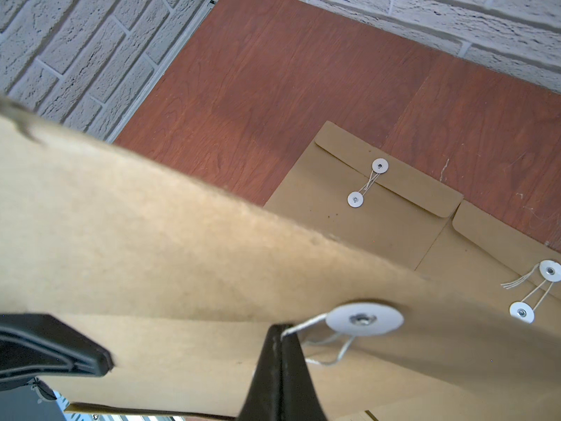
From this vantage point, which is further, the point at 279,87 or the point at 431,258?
the point at 279,87

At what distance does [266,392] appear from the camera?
2.52 inches

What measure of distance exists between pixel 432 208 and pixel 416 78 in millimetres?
210

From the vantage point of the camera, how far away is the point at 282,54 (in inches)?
18.53

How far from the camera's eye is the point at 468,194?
0.33 m

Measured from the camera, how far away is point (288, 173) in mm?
406

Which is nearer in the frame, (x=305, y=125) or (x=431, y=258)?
(x=431, y=258)

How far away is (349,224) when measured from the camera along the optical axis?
0.36m

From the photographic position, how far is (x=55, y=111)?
0.50 meters

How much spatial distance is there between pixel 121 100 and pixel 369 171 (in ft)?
1.98

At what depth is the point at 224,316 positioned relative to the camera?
93 millimetres

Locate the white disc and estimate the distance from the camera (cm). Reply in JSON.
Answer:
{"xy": [364, 319], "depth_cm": 8.2}

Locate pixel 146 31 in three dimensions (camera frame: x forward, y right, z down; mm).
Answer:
(551, -314, -392)

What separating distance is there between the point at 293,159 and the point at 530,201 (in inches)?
13.34

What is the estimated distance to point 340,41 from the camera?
44.2cm

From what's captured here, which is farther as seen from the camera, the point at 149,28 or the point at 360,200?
the point at 149,28

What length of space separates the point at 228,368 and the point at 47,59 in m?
0.63

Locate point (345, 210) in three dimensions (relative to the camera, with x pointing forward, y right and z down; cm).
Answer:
(37.0, 10.2, -0.1)

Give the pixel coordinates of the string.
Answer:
(306, 324)
